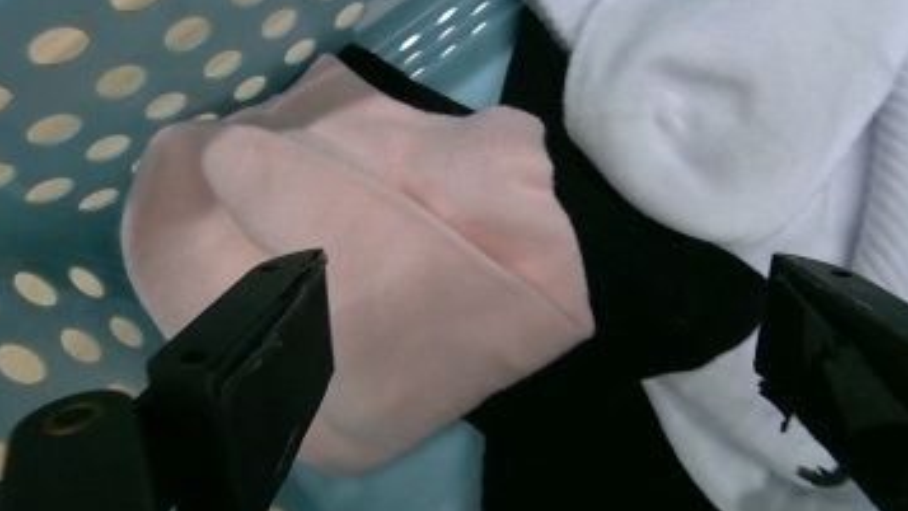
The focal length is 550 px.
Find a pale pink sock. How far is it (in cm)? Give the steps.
Position in the image: (377, 265)
Edges: (284, 91), (439, 429)
Apparent span = √((439 − 284)² + (429 − 91)²) = 372 px
Actual span ≈ 9.0 cm
Distance from the camera = focal length × actual span ÷ apparent span = 550 × 9.0 ÷ 372 = 13.3 cm
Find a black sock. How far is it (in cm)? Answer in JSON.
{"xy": [619, 331], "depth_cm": 13.0}
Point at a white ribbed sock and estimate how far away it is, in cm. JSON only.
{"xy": [771, 90], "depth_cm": 13.2}
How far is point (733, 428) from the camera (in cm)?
15.5
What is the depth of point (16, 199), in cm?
11.1
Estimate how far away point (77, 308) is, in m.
0.12
